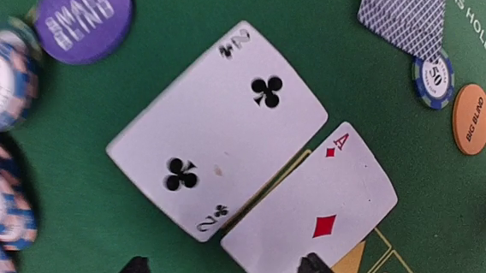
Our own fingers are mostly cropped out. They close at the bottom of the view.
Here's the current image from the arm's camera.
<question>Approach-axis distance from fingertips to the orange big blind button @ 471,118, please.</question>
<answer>0.070 metres.</answer>
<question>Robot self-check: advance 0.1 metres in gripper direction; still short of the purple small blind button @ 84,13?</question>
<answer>Nope.</answer>
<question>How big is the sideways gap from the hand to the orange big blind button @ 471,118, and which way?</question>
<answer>0.168 metres to the right.</answer>
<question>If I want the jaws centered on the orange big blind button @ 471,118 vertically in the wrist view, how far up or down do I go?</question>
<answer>0.026 metres up.</answer>
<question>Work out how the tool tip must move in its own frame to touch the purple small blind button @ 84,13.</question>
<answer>0.061 metres to the left, 0.082 metres up and 0.061 metres forward.</answer>
